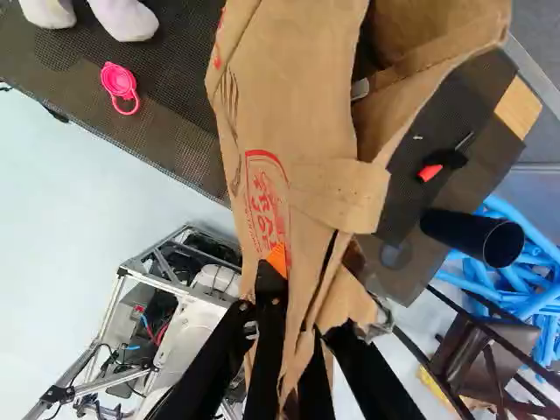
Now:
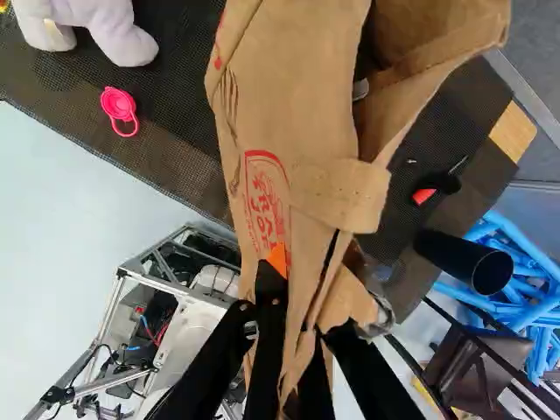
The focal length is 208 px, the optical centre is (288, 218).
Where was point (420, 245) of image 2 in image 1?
[426, 225]
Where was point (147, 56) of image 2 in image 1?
[147, 31]
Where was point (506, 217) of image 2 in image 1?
[508, 202]
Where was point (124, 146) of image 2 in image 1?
[125, 125]
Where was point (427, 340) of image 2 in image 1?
[432, 331]
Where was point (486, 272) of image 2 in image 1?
[497, 244]
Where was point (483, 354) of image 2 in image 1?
[491, 341]
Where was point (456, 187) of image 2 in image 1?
[463, 162]
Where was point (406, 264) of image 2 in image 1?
[412, 245]
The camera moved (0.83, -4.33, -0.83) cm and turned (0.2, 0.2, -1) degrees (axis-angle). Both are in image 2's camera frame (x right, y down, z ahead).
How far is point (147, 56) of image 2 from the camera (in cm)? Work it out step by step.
In image 1: (147, 31)
Lens distortion: too large to triangulate
Depth ≈ 35.4 cm
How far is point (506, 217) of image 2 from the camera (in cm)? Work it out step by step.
In image 1: (508, 202)
Lens distortion: too large to triangulate
Depth ≈ 100.1 cm
